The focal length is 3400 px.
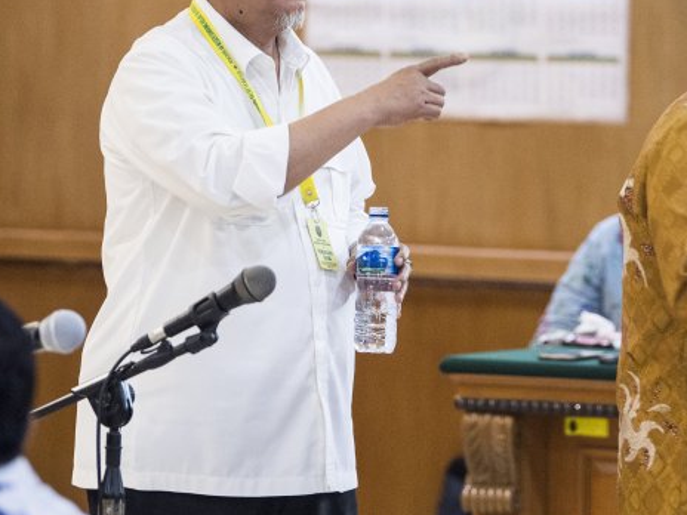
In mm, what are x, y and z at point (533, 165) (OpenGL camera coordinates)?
(628, 305, -11219)

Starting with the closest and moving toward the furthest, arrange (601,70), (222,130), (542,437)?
(222,130), (542,437), (601,70)

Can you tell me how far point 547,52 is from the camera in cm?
1117

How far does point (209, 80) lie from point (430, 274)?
577 cm

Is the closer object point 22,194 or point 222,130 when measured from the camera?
point 222,130

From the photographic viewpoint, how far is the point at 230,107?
5481mm

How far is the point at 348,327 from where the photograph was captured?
5610 millimetres

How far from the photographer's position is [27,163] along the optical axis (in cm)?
1190

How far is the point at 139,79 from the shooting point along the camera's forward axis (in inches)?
212

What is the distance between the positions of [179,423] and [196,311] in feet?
3.27

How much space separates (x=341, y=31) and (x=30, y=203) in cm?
132

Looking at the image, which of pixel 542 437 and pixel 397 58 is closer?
pixel 542 437

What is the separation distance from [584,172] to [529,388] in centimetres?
318

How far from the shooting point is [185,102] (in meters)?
5.29

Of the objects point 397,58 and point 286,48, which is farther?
point 397,58

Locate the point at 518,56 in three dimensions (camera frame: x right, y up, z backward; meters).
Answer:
(0.58, 0.66, -11.20)

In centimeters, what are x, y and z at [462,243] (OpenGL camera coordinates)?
(40, 5, -1130)

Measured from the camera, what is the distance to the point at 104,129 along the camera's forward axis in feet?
18.2

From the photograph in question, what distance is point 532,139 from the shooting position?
1121 centimetres

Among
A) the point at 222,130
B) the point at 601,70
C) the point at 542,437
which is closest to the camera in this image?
the point at 222,130

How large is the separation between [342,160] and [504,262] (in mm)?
5295

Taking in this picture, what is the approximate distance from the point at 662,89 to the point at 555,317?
1.11m

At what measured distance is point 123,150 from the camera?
17.8 ft
